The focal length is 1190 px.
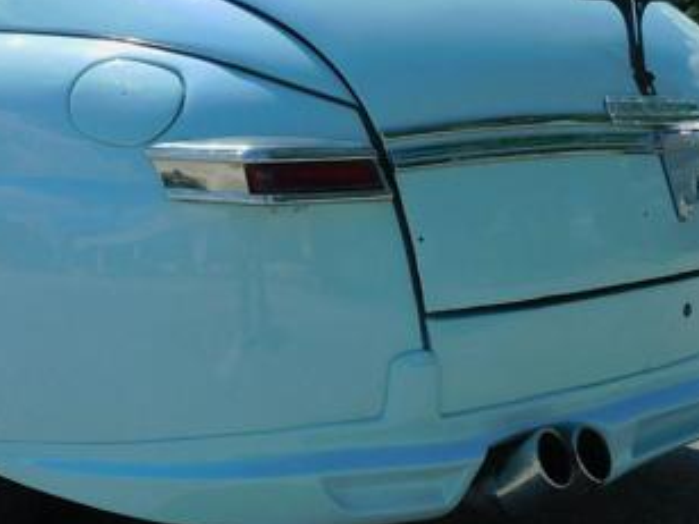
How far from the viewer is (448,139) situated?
206 cm

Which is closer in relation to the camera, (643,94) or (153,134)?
(153,134)

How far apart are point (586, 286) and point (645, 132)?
347mm

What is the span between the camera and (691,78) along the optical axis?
256cm

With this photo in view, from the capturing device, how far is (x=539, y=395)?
2161 mm

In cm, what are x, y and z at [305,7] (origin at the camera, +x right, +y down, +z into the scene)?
(-8, -44, 206)

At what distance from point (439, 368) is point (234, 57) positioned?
2.04 ft

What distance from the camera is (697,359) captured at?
2.50m

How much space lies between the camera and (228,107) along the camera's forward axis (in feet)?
6.42

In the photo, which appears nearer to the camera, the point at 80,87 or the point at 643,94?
the point at 80,87

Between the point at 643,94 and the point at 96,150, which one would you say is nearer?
the point at 96,150

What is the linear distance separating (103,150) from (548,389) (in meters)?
0.89

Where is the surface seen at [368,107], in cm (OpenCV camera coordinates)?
(3, -26, 201)

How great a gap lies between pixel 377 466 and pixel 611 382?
54 cm

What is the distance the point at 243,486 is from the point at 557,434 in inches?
21.5

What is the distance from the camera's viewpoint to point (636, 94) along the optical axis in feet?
7.78

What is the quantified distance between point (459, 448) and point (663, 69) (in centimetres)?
94

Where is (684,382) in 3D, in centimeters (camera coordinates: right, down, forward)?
(65, 24, 245)

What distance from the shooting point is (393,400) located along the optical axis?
6.57 feet

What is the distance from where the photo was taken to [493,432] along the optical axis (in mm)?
2093

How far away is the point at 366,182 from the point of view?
1980 mm
